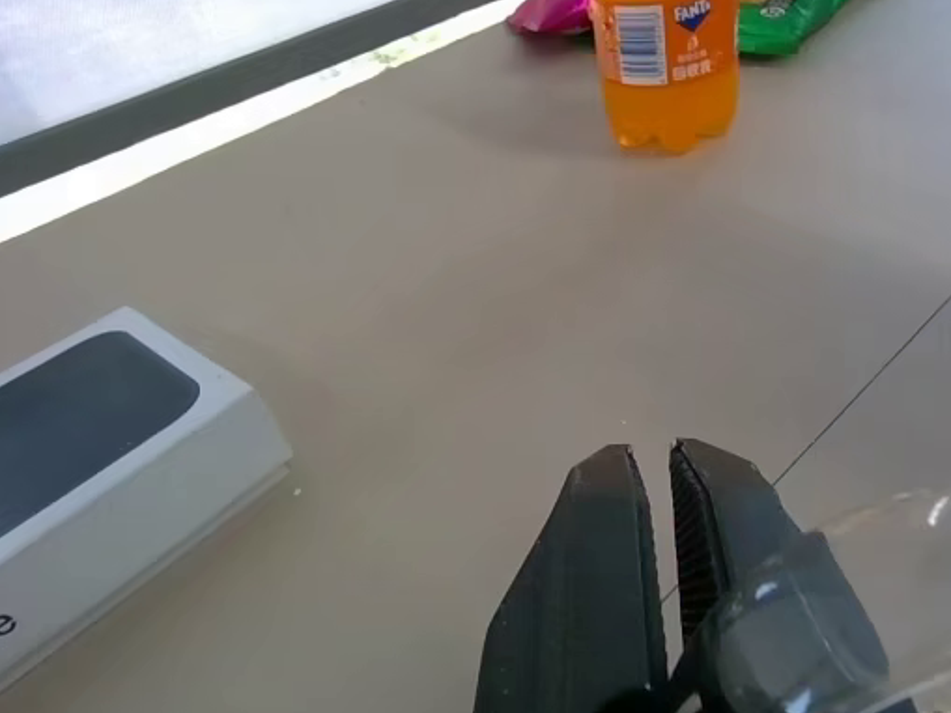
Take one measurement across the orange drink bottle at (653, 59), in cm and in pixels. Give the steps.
Physical size ~ 5.9 cm
Edges: (598, 59), (737, 59)
Apparent size = 737 - 598 = 139 px
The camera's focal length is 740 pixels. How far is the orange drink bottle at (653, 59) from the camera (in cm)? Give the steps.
Distance = focal length * physical size / apparent size = 740 * 5.9 / 139 = 31.4 cm
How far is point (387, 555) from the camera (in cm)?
18.7
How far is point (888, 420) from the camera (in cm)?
19.5
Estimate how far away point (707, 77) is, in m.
0.307
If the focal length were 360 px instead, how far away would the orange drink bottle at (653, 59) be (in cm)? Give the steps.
Distance = focal length * physical size / apparent size = 360 * 5.9 / 139 = 15.3 cm
